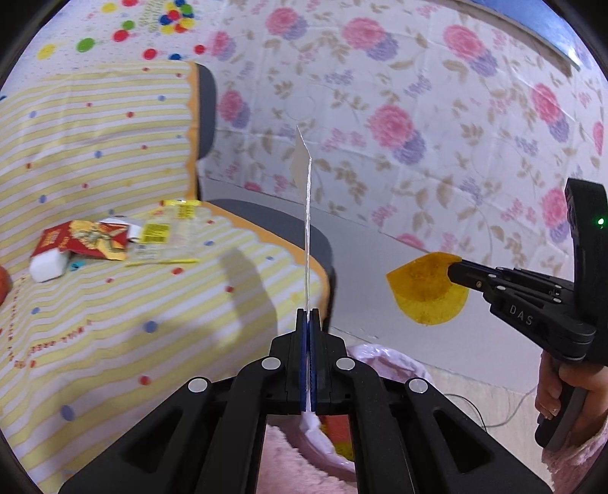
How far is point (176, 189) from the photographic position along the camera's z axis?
0.44 m

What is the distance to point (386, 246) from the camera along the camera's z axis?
1.994 feet

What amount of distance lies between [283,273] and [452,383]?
80.7cm

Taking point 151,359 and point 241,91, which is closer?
point 151,359

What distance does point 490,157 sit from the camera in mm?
383

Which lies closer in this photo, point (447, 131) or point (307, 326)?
point (307, 326)

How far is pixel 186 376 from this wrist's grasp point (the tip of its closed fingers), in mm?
120

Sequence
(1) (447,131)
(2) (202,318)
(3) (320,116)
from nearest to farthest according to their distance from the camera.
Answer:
1. (2) (202,318)
2. (1) (447,131)
3. (3) (320,116)

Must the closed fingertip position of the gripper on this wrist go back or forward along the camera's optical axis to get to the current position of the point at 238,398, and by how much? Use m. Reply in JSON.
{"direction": "back", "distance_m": 0.073}

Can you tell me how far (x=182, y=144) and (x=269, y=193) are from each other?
0.33m

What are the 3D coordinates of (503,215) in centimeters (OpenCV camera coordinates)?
(49.2, -10.8, 42.2)

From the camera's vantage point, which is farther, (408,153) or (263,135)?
(263,135)

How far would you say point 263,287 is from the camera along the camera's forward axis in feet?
0.88

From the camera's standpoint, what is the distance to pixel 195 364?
0.555 feet

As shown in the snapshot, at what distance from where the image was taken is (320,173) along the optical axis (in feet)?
1.97

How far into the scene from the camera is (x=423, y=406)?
0.05 m

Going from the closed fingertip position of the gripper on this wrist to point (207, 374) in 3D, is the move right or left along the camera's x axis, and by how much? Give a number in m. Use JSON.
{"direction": "left", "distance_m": 0.083}

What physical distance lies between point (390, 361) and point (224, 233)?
40.8 centimetres

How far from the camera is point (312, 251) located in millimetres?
345

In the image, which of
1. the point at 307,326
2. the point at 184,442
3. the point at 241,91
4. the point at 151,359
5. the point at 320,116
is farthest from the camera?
the point at 241,91

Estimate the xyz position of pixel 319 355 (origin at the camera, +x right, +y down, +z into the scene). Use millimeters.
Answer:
(5, 37, 84)

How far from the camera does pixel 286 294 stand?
0.876ft

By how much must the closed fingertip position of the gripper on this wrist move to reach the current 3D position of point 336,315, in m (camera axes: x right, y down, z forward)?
(0.106, 0.162, 0.667)

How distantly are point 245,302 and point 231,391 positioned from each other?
18.7cm

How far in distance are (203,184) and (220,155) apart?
5.92 inches

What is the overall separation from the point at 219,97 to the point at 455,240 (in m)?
0.84

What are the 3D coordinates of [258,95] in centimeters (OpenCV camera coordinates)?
(-14.1, -48.4, 56.0)
